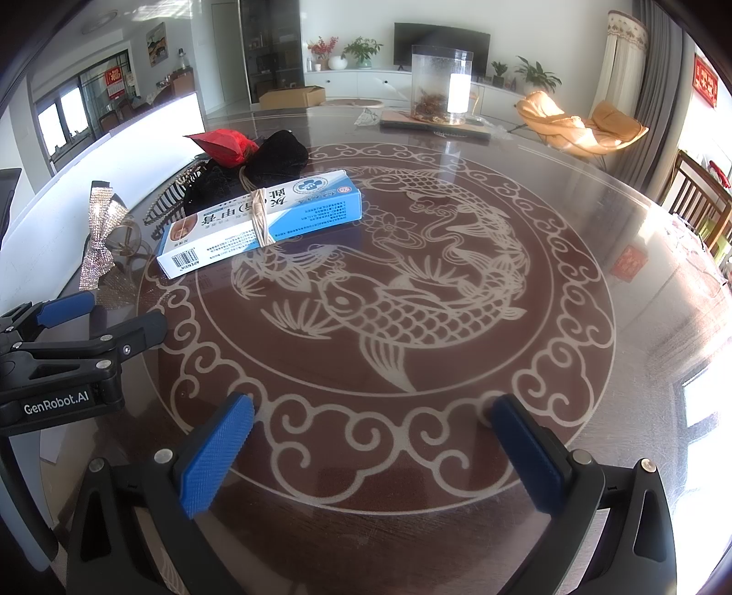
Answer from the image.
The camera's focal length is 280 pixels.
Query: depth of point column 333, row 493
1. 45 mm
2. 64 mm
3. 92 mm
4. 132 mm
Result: 3. 92 mm
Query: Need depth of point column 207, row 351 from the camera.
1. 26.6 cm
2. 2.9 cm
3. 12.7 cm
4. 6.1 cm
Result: 3. 12.7 cm
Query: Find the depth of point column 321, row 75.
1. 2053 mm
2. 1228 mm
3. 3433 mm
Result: 1. 2053 mm
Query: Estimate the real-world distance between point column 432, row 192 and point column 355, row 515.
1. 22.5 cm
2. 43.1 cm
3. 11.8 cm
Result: 1. 22.5 cm
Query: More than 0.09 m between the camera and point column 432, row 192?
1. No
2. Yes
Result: 2. Yes
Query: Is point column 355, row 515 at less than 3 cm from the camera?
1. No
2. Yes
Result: 1. No
